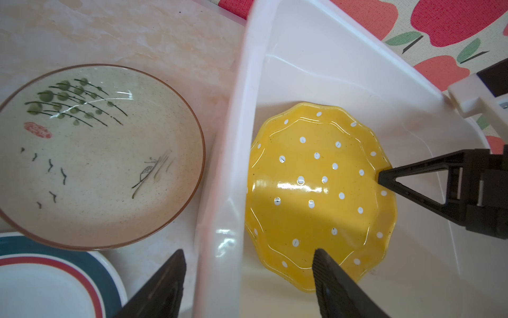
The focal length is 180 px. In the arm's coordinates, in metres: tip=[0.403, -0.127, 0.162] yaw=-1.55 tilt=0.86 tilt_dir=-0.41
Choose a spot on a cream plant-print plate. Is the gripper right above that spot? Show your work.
Cream plant-print plate: pixel (103, 141)
Where the gripper would land: (201, 232)
Offset right in the picture ≈ -0.112 m
Offset up in the picture ≈ 0.092 m
Picture right, in the arm's axes = (cos(yaw), sin(yaw)) = (cos(-1.55), sin(-1.55)) = (0.021, -1.000)
Picture up, in the arm's axes = (-sin(yaw), cos(yaw)) = (1.000, 0.021)
Move = offset right × picture right + offset up × picture up = -0.112 × (0.021, -1.000) + 0.092 × (1.000, 0.021) = (0.090, 0.114) m
Target = tip + move = (0.403, -0.127) + (0.090, 0.114) = (0.493, -0.013) m
Distance to move = √(0.090² + 0.114²) = 0.145 m
Lined up (within 0.02 m)? 0.145 ≥ 0.02, so no
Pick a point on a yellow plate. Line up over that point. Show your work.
Yellow plate: pixel (318, 202)
Where the gripper would land: (201, 232)
Offset right in the picture ≈ 0.106 m
Offset up in the picture ≈ 0.031 m
Picture right, in the arm's axes = (cos(yaw), sin(yaw)) = (cos(-1.55), sin(-1.55)) = (0.021, -1.000)
Picture up, in the arm's axes = (-sin(yaw), cos(yaw)) = (1.000, 0.021)
Move = offset right × picture right + offset up × picture up = 0.106 × (0.021, -1.000) + 0.031 × (1.000, 0.021) = (0.033, -0.105) m
Target = tip + move = (0.403, -0.127) + (0.033, -0.105) = (0.436, -0.232) m
Distance to move = √(0.033² + (-0.105)²) = 0.110 m
Lined up before the move (within 0.02 m)? 0.110 ≥ 0.02, so no
